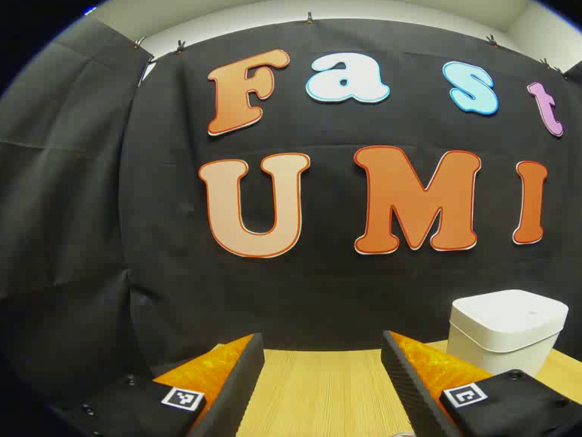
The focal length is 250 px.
Seen from the camera, which is farther off, point x=385, y=89 or the wooden table seen at x=321, y=400? Use a full sentence. Answer: Given point x=385, y=89 and the wooden table seen at x=321, y=400, the farther one from the lens is point x=385, y=89.
Between point x=356, y=357 and point x=203, y=201, which is nearer the lens? Use a full sentence. Answer: Of point x=203, y=201 and point x=356, y=357, the camera is closer to point x=356, y=357.
Determine whether point x=159, y=114 is positioned farther from the camera than point x=117, y=273. Write 1 for yes and 0 for no. Answer: 1
